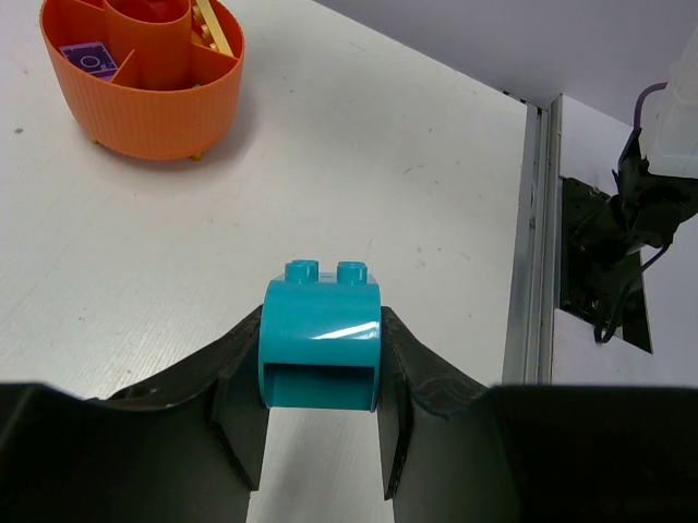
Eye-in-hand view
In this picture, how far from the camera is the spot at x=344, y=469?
From where the picture was taken, the spot at x=344, y=469 is about 31.3cm away.
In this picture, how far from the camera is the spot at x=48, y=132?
From where the picture was taken, the spot at x=48, y=132 is about 37.3cm away.
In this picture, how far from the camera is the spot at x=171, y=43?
From where the picture was taken, the spot at x=171, y=43 is about 32.0cm away.
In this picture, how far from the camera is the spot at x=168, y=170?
From where the picture was taken, the spot at x=168, y=170 is about 39.0cm away.
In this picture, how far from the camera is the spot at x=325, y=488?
From where the picture was taken, the spot at x=325, y=488 is about 30.3cm away.
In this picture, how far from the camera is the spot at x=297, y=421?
From where the picture was taken, the spot at x=297, y=421 is about 31.9cm away.
